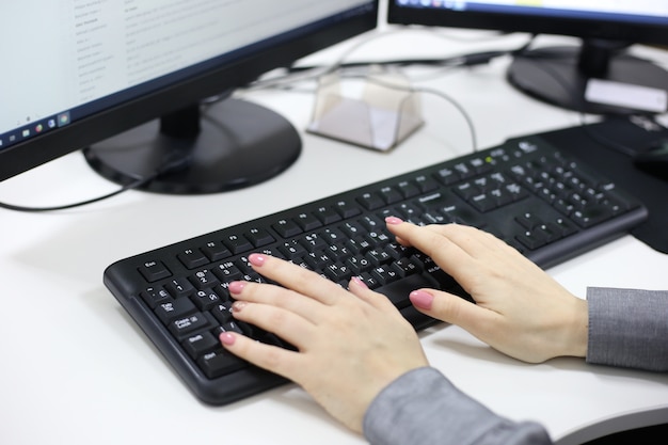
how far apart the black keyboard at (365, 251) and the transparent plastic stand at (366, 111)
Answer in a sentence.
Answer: The real-world distance between the black keyboard at (365, 251) and the transparent plastic stand at (366, 111) is approximately 0.289 m.
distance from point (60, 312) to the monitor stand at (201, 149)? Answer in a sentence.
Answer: Taking depth into account, point (60, 312) and the monitor stand at (201, 149) are 0.261 m apart.
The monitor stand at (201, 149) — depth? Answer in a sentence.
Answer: The depth of the monitor stand at (201, 149) is 1.099 m.
